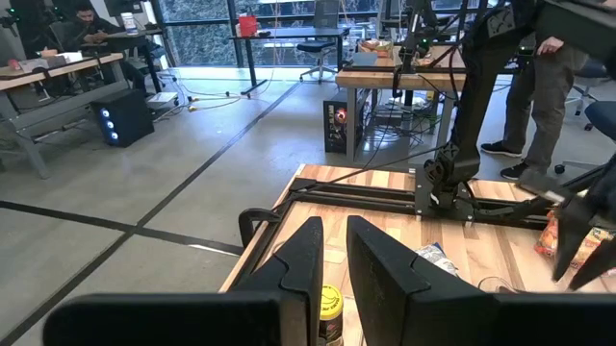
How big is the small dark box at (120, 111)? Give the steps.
Physical span ≈ 52.7 cm
Endpoints: (114, 94), (133, 142)
Apparent span = √((133 - 114)² + (142 - 94)²) = 52 px
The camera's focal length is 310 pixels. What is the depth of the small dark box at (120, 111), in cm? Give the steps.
Distance = focal length · physical span / apparent span = 310 · 52.7 / 52 = 314.2 cm
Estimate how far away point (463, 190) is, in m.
0.735
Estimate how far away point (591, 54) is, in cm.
35.7
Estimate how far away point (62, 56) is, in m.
2.915
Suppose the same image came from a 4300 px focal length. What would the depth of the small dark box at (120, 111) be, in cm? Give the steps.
Distance = focal length · physical span / apparent span = 4300 · 52.7 / 52 = 4357.9 cm
